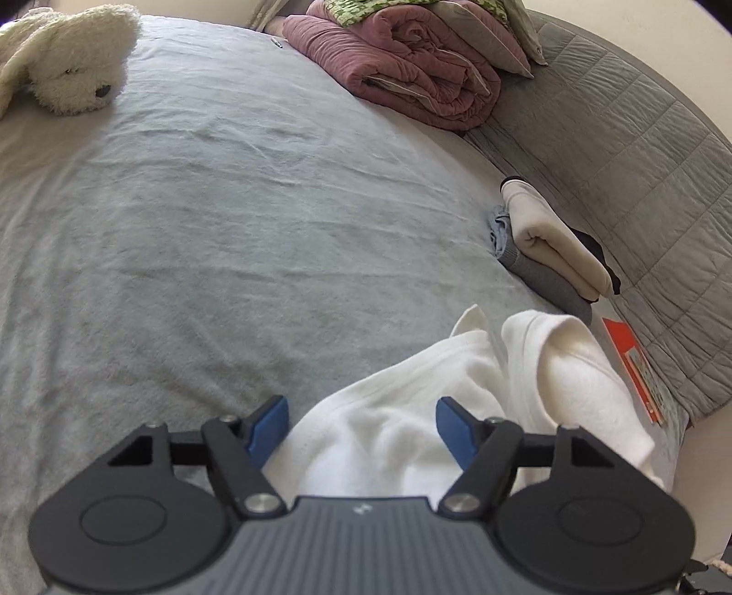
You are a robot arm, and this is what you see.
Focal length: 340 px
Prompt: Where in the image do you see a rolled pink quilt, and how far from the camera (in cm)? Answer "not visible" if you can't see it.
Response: (411, 68), 67 cm

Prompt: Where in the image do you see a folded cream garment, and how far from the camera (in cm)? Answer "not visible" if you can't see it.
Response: (554, 242), 39 cm

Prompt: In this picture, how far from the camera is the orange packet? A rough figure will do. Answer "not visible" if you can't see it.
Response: 49 cm

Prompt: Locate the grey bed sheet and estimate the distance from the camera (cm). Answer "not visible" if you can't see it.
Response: (206, 219), 20 cm

